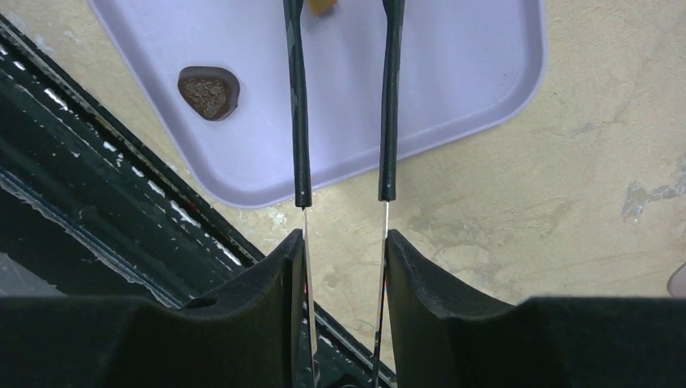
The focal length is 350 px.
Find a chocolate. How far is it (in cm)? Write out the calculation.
Pixel: (208, 84)
Endpoints: (208, 66), (208, 120)
Apparent size = 120 - 66 = 54 px
True size ≈ 2.9 cm
Distance from the camera = focal length · true size / apparent size = 350 · 2.9 / 54 = 18.8 cm
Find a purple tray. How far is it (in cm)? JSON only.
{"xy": [472, 64], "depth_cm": 20.8}
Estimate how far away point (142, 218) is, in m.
0.233
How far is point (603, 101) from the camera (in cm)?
22.9
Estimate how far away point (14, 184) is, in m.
0.212
